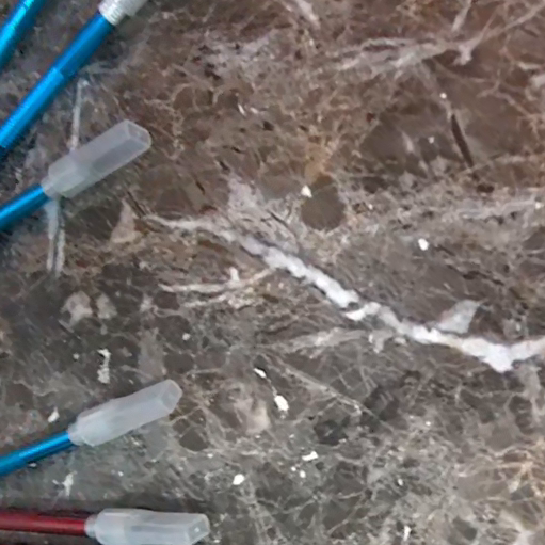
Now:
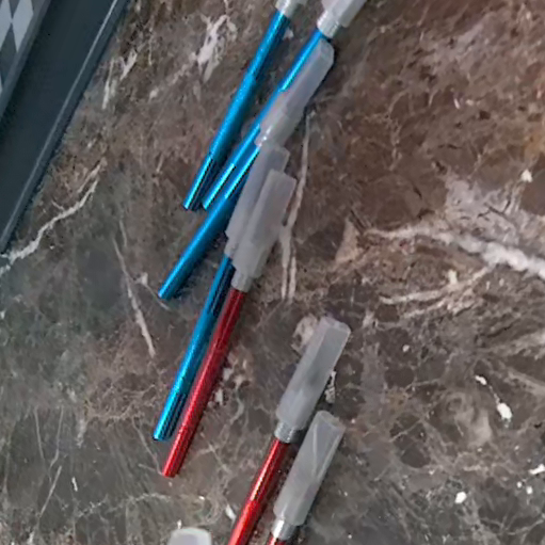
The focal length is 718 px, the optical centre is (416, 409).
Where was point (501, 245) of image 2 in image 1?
[282, 251]
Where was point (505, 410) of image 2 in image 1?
[282, 402]
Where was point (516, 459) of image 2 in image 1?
[291, 446]
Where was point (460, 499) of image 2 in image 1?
[238, 481]
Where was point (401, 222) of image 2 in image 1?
[182, 213]
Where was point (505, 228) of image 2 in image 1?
[285, 236]
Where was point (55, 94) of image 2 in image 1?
out of view
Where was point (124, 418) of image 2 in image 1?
out of view
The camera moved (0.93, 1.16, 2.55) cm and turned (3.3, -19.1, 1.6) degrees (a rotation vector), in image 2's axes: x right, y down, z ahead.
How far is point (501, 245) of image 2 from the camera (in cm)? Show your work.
Match in image 1: (282, 251)
Lens distortion: small, but non-square pixels can throw off triangulation
Estimated depth ≈ 21.7 cm
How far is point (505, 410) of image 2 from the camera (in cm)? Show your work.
Match in image 1: (282, 402)
Lens distortion: small
Corrected for the turn = (282, 402) rotated by (-3.3, 19.1, -1.6) degrees = (524, 444)
Shift in y = 444 − 410 = 34 px
Pixels from centre = 444 − 409 = 35 px
Depth = (focal length × move down − pixels from centre × move ahead) ÷ shift = (718 × 1.16 − 35 × 2.55) ÷ 34 = (832.88 − 89.25) ÷ 34 = 743.63 ÷ 34 = 21.9 cm
